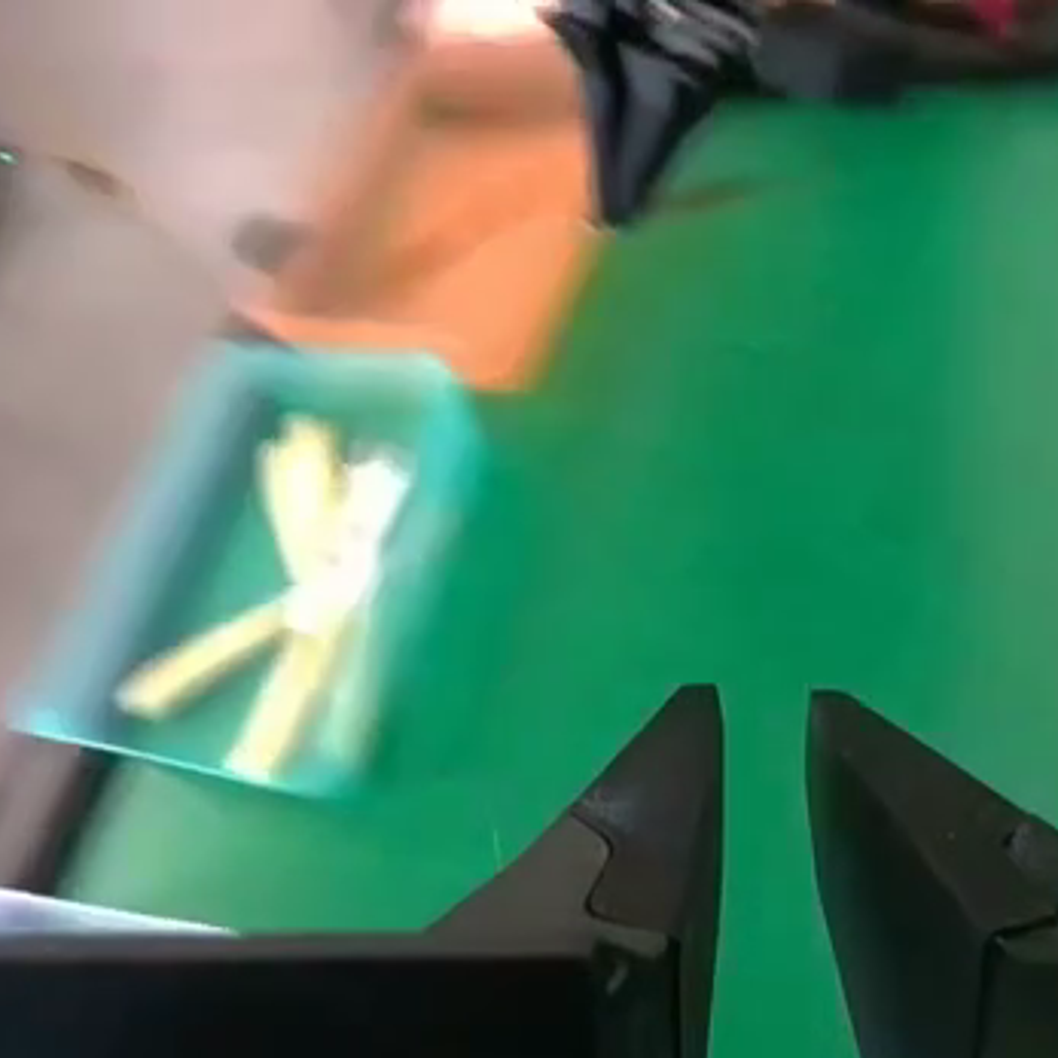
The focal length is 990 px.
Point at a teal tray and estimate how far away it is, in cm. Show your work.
Location: (187, 565)
Edges: (179, 765), (338, 352)
Apparent size = √((338 − 179)² + (765 − 352)²) = 443 px
Real size ≈ 25.8 cm
Depth = focal length × real size / apparent size = 990 × 25.8 / 443 = 57.7 cm
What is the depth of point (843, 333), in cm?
57.0
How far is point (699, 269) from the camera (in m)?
0.62
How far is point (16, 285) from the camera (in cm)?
232.5
